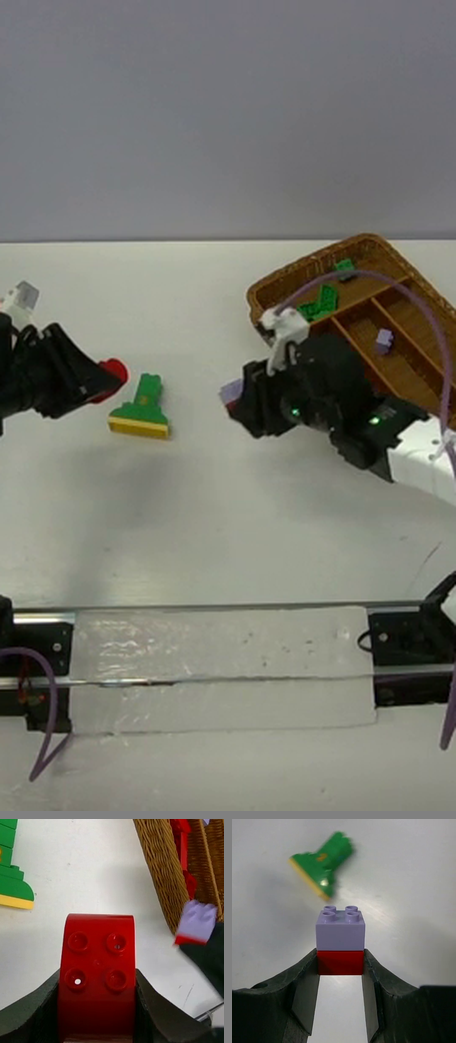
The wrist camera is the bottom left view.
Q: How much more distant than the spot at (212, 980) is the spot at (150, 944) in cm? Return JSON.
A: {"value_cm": 21.3}
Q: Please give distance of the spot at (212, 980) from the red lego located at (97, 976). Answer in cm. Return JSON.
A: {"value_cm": 21.4}
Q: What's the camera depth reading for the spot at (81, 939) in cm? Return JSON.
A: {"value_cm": 12.0}
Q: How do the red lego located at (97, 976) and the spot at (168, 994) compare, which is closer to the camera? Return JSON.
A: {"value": "red lego located at (97, 976)"}
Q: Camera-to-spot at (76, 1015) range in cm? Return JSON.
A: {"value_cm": 11.0}
